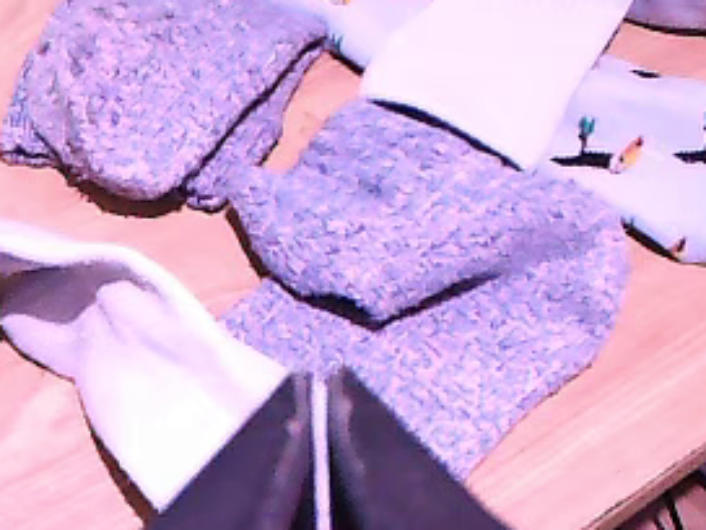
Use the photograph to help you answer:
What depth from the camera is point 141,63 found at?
0.381m

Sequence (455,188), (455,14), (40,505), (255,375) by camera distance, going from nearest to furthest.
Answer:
1. (255,375)
2. (40,505)
3. (455,188)
4. (455,14)

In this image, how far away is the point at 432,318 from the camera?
0.363 m

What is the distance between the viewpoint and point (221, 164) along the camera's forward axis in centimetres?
38.1

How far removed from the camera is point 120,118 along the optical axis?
14.78 inches

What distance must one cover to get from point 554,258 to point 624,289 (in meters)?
0.022

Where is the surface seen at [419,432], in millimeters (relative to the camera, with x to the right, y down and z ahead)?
(18, 47, 339)

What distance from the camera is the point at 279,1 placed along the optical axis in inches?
16.97

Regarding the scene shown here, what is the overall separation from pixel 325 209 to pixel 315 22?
105mm

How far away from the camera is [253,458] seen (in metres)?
0.110

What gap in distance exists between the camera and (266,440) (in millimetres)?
114

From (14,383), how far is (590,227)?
177 millimetres

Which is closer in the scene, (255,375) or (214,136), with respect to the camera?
(255,375)

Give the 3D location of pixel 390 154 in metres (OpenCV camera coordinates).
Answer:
(0.012, -0.035, 0.372)

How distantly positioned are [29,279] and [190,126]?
0.082m

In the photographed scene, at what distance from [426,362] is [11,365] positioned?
12.3 cm

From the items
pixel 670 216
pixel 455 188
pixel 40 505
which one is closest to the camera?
pixel 40 505

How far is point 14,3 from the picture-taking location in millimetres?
437

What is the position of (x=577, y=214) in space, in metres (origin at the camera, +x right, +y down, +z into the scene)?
(0.067, -0.015, 0.357)

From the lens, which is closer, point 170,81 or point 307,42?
point 170,81

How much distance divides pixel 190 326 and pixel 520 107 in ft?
0.568

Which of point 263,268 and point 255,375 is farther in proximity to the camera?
point 263,268

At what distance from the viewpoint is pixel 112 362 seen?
308 mm
